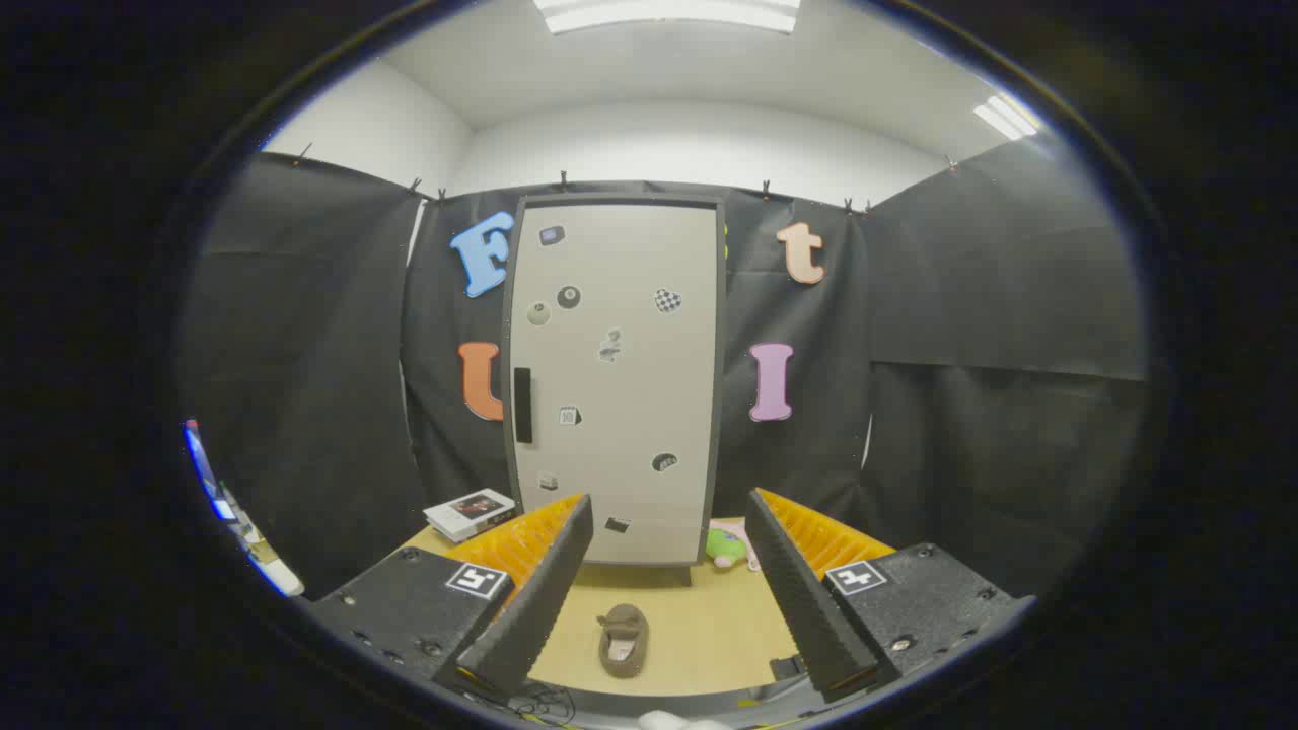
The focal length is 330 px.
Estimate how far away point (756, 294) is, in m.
1.120
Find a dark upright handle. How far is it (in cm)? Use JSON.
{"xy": [523, 404], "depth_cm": 53.7}
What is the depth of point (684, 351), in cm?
55.8
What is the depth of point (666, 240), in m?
0.548
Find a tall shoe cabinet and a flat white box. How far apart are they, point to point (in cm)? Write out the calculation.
Tall shoe cabinet: pixel (618, 376), depth ~ 55.3 cm
Flat white box: pixel (469, 513), depth ~ 65.2 cm
Offset across the image ~ 58.6 cm
Depth offset = 65.2 - 55.3 = 9.9 cm
Straight-line distance = sqrt(offset across the image**2 + depth offset**2) = sqrt(58.6**2 + 9.9**2) = 59.4 cm
